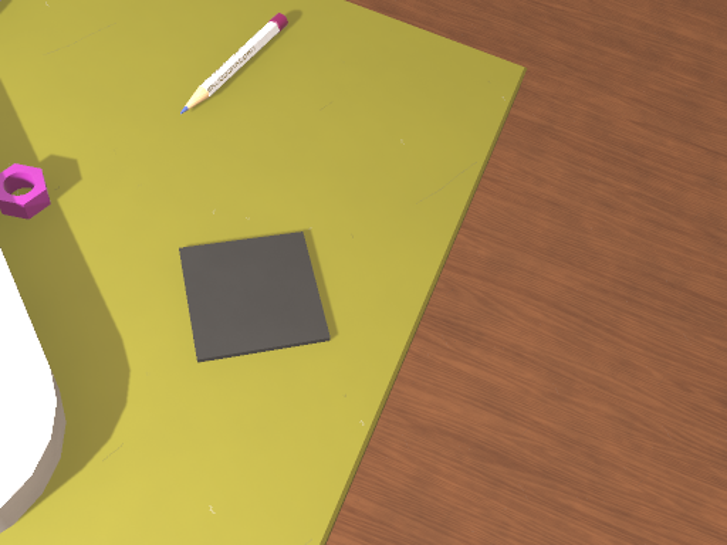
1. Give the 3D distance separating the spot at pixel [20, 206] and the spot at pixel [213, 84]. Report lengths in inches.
5.5
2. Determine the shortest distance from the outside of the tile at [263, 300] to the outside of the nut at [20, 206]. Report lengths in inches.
3.1
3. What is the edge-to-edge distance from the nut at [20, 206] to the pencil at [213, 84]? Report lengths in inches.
3.5
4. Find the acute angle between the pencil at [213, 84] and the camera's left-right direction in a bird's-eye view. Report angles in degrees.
59
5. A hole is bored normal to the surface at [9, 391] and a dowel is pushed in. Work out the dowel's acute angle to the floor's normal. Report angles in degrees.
0
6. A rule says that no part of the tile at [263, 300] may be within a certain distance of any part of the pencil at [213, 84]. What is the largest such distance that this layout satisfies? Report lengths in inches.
3.8
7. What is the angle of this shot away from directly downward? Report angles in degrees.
34
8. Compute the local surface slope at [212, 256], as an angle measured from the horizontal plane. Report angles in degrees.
0
